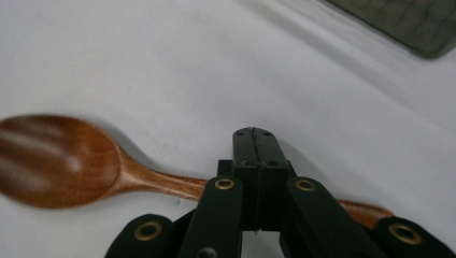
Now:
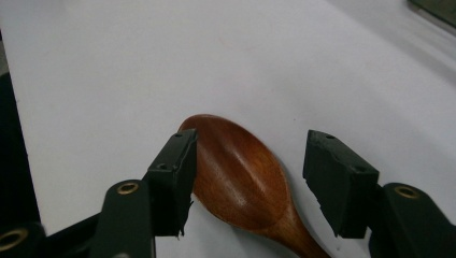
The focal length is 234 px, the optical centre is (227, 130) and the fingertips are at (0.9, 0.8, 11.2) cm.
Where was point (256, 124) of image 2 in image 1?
[89, 101]
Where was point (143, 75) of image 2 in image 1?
out of view
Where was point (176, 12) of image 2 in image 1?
out of view
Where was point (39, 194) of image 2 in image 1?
out of view
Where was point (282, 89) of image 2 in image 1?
[114, 59]
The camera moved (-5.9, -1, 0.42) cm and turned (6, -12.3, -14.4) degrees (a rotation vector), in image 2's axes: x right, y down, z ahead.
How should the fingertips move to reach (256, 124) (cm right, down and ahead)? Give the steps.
In image 1: (89, 101)
Lens distortion: small
Without the rotation = (89, 101) rotated by (-6, 12.3, 14.4) degrees = (158, 103)
Shift in x = 158 - 256 = -98 px
Pixels from centre = 158 - 227 = -69 px
Depth = (focal length · move right - pixels from centre · move ahead) / shift = (234 · (-5.9) - (-69) · 0.42) / (-98) = (-1380.6 - (-28.98)) / (-98) = -1351.62 / (-98) = 13.8 cm
Right of the camera = (x - centre x) · depth / focal length = (256 - 227) · 13.8 / 234 = 1.7 cm
Down from the camera = (y - centre y) · depth / focal length = (124 - 130) · 13.8 / 234 = -0.4 cm
Offset = (right, down, depth) - fingertips = (1.7, -0.4, 13.8) - (0.9, 0.8, 11.2) = (0.8, -1.2, 2.6) cm
Between the fingers? no
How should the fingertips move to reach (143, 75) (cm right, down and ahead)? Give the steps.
In image 1: out of view, so can't triangulate
Estimated depth ≈ 16.2 cm
Right of the camera = (x - centre x) · depth / focal length = (143 - 227) · 16.2 / 234 = -5.8 cm
Down from the camera = (y - centre y) · depth / focal length = (75 - 130) · 16.2 / 234 = -3.8 cm
Offset = (right, down, depth) - fingertips = (-5.8, -3.8, 16.2) - (0.9, 0.8, 11.2) = (-6.7, -4.6, 5.0) cm
Between the fingers? no
